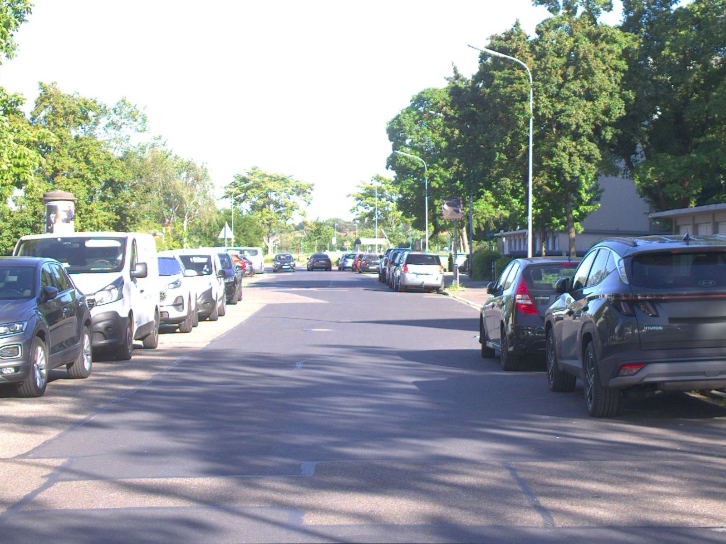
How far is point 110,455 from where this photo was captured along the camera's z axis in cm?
1215

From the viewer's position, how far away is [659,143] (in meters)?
59.2

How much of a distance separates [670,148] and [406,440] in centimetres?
5447

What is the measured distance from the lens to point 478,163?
60127 mm

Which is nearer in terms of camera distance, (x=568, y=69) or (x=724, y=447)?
(x=724, y=447)

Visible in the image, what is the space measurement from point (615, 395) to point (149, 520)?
5966 mm

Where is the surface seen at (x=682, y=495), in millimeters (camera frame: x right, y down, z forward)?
(2068, 1440, 10098)

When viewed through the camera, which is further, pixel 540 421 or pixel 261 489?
pixel 540 421

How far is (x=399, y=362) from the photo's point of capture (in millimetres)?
22535

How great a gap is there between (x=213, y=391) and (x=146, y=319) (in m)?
5.32

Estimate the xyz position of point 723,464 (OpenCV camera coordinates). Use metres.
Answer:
(2.71, 1.44, 11.72)

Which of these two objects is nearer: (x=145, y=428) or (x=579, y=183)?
(x=145, y=428)

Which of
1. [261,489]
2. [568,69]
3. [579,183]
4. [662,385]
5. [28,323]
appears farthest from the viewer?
[579,183]

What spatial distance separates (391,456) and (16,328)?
19.0ft

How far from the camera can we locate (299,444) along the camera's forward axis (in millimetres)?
12766

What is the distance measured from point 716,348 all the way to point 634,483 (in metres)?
3.12

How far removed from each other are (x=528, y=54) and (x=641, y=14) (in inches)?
293

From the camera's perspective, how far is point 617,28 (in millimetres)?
57463

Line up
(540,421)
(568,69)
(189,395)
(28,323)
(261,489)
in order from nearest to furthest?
(261,489), (540,421), (28,323), (189,395), (568,69)

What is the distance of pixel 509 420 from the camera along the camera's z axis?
574 inches

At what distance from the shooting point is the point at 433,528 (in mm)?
8790

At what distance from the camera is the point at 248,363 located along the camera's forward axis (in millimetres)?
22241

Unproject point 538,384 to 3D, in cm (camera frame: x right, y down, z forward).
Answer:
(211, 134, 1867)
